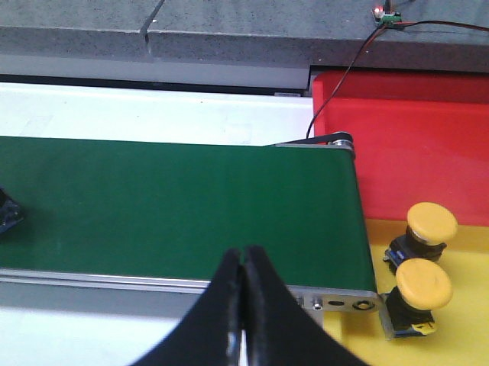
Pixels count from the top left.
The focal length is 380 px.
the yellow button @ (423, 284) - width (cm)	4
